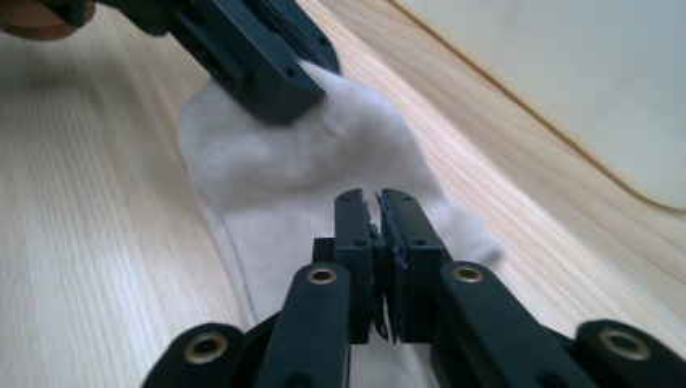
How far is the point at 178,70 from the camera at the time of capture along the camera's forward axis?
190 millimetres

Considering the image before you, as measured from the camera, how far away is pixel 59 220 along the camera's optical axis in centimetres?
13.6

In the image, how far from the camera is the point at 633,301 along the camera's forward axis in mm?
129

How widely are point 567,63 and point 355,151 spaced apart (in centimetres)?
11.6

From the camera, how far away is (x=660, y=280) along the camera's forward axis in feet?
0.439

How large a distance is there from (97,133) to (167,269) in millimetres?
82

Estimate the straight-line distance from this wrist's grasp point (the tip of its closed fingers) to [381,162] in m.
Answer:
0.017

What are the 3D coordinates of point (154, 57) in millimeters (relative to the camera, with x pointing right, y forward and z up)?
(-105, 195, 76)

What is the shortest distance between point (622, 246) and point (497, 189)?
52mm

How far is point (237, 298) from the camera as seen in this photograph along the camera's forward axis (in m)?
0.109

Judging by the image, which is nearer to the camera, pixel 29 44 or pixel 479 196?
pixel 479 196

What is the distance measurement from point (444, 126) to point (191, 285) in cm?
13.3

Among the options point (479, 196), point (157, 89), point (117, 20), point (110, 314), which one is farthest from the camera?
point (117, 20)

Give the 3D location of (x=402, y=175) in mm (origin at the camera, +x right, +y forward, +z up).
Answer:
(19, 112, 6)

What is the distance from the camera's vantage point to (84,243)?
13.2 centimetres

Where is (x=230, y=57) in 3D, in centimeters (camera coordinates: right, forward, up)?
(-2.7, 8.3, 3.2)

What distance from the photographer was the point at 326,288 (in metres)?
0.059

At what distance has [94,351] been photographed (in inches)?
4.38

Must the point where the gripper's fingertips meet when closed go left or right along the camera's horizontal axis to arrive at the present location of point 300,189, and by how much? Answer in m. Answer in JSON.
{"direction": "left", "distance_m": 0.022}

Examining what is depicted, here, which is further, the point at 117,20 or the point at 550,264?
the point at 117,20

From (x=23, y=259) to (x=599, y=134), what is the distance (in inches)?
9.34

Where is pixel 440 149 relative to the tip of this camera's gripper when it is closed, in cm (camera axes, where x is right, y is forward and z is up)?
(3.8, 5.4, 2.7)

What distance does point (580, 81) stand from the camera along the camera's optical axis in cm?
15.2

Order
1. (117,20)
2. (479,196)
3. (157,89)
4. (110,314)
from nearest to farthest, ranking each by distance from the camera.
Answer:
(110,314), (479,196), (157,89), (117,20)

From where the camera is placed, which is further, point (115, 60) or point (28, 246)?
point (115, 60)

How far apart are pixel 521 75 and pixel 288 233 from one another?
0.472 feet

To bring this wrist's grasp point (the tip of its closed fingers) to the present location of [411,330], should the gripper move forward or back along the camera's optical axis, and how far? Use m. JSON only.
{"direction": "back", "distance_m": 0.039}
